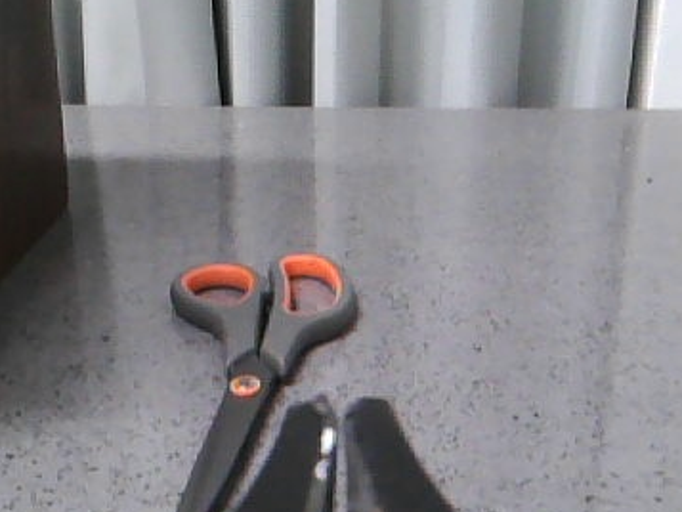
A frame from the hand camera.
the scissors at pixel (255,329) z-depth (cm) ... 37
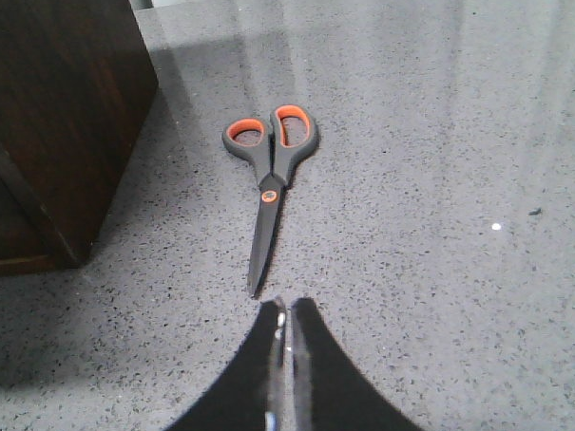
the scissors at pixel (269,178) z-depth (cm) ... 34
